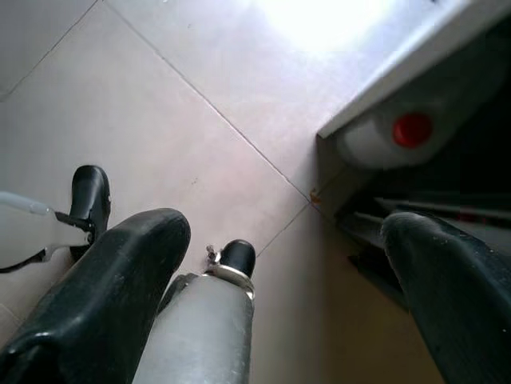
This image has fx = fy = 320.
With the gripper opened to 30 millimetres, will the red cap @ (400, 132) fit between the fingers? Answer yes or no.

No.

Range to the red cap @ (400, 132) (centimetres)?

39.7

